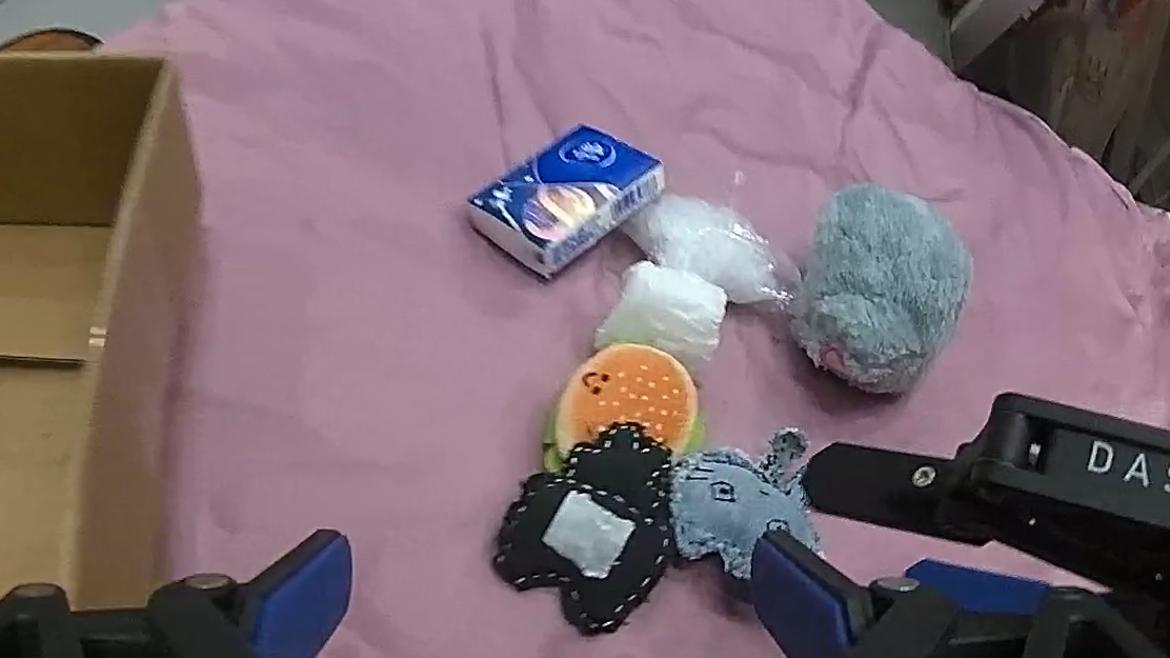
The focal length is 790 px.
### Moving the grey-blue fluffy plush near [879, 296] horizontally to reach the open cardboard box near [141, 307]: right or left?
left

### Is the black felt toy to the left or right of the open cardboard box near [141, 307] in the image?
right

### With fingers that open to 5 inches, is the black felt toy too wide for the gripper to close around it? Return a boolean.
false

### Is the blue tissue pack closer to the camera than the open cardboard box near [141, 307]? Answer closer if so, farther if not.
farther

